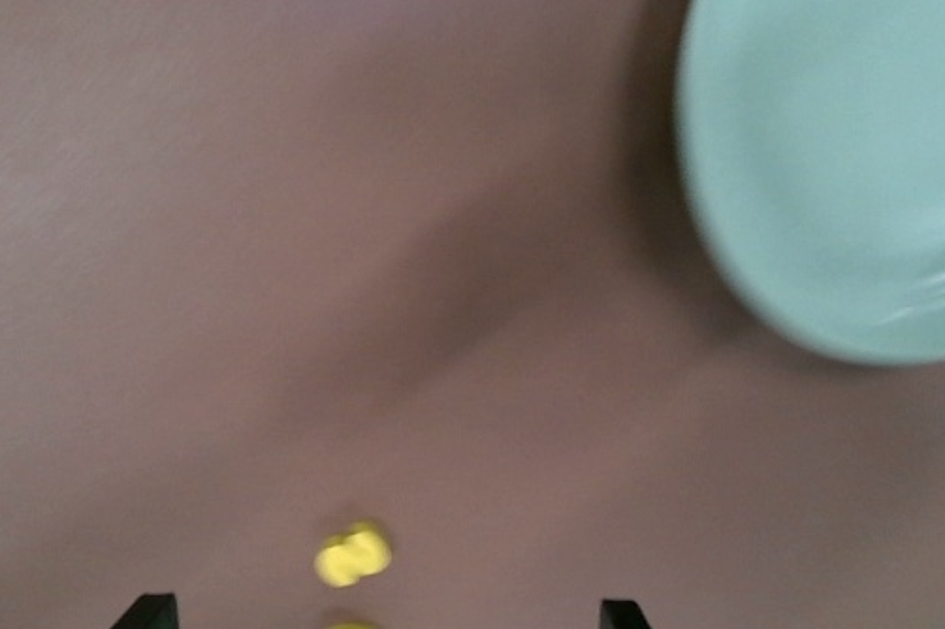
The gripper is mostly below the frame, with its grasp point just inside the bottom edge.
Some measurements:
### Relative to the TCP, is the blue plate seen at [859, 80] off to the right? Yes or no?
Yes.

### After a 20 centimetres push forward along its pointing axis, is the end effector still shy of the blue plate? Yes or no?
No.

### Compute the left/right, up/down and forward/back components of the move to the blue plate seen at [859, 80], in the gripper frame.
Right 15.1 centimetres, up 14.1 centimetres, forward 9.4 centimetres.

